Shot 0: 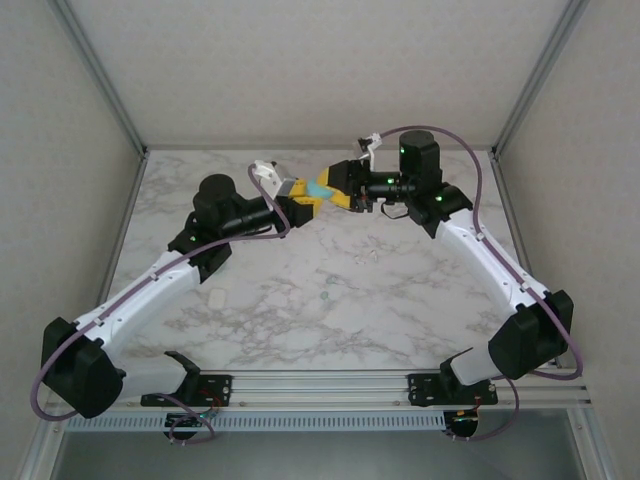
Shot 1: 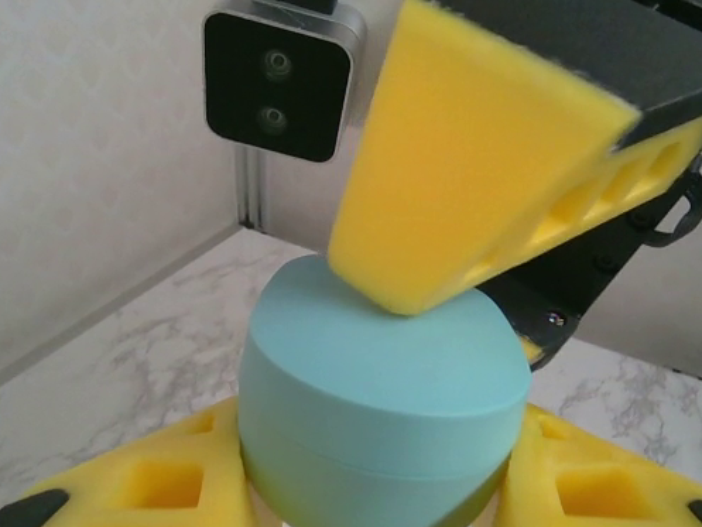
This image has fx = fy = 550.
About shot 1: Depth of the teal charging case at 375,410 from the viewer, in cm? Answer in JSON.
{"estimate_cm": 5.8}
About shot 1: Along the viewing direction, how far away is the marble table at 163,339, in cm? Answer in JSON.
{"estimate_cm": 62.7}
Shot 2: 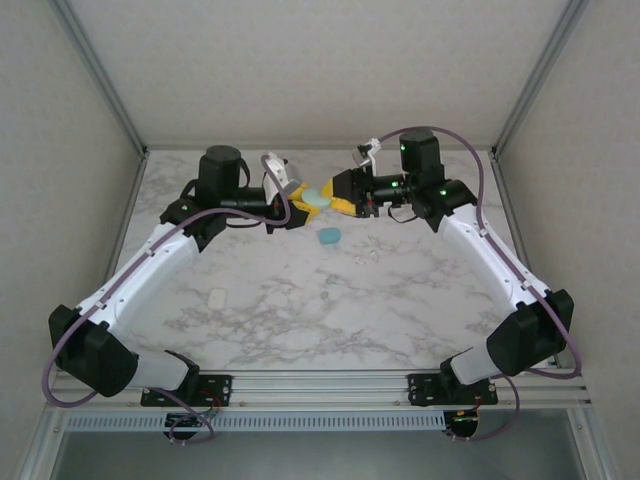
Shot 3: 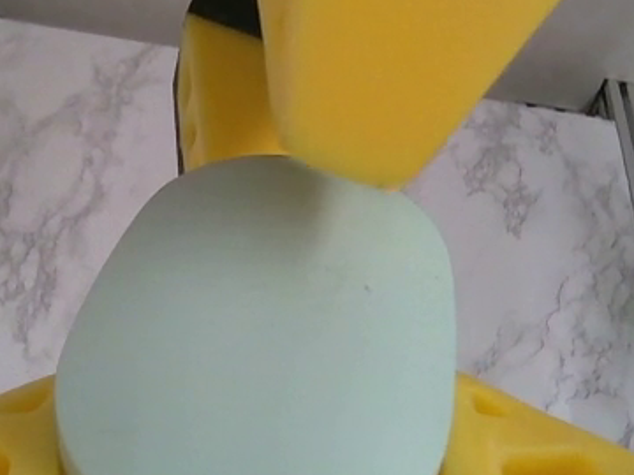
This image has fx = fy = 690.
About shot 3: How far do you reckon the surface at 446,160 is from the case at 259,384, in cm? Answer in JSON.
{"estimate_cm": 58.7}
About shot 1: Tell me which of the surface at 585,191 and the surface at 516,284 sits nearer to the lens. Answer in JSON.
{"estimate": "surface at 585,191"}
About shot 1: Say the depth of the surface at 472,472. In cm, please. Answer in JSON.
{"estimate_cm": 6.2}
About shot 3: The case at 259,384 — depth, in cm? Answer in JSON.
{"estimate_cm": 6.2}
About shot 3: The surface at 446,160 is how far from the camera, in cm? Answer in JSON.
{"estimate_cm": 63.0}
